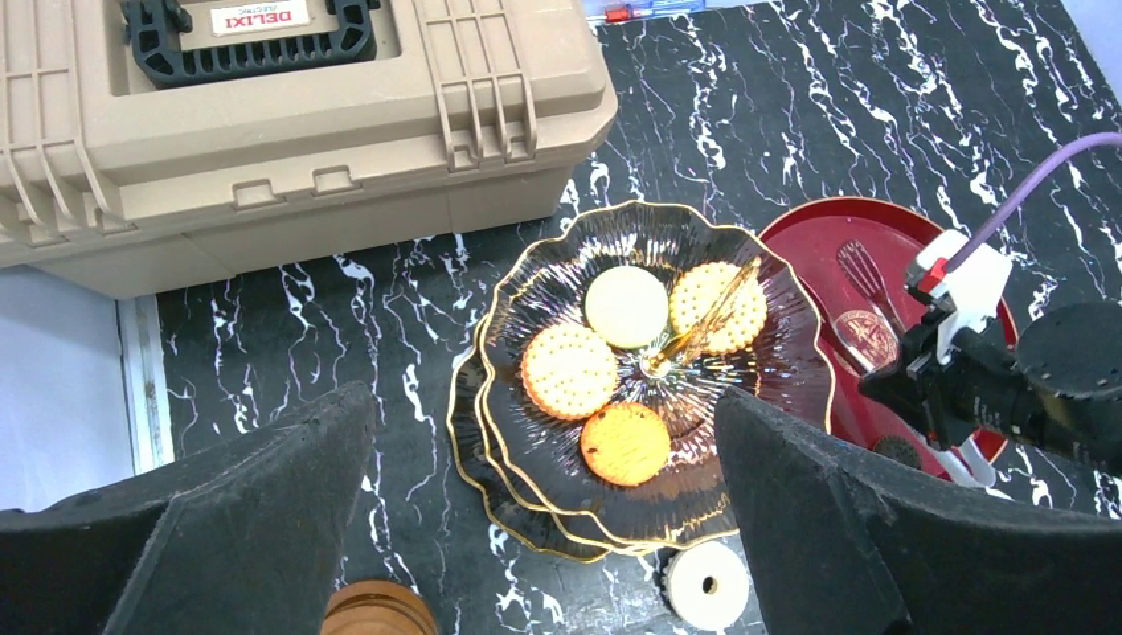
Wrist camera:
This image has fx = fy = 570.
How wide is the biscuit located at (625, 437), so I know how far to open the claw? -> Approximately 4.3 centimeters.
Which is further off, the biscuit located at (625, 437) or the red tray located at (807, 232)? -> The red tray is deeper.
